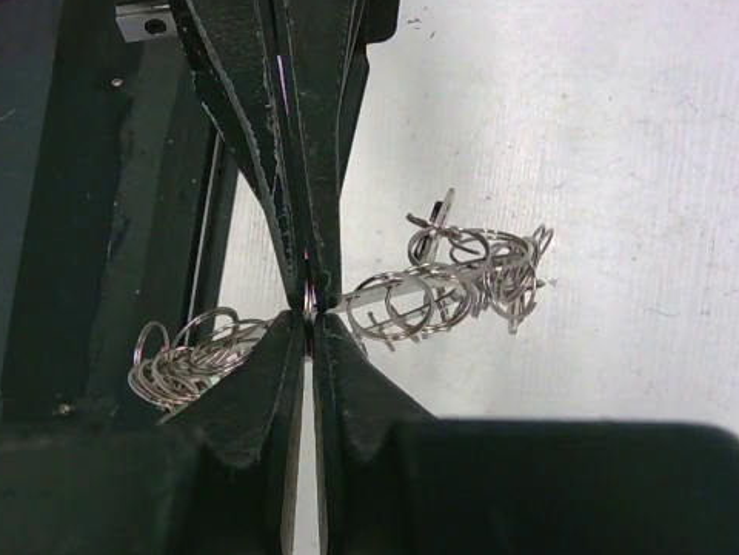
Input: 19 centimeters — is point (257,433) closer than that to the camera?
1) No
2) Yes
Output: 2
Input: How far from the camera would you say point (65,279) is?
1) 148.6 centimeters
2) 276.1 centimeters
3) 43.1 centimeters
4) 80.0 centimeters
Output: 3
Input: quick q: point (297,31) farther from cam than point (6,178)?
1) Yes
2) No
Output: 2
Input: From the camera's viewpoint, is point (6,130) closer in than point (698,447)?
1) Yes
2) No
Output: 2
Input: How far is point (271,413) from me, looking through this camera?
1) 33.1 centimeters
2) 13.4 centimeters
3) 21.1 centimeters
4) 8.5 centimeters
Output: 4
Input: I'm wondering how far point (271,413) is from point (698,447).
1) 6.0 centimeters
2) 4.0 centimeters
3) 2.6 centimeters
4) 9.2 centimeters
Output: 1
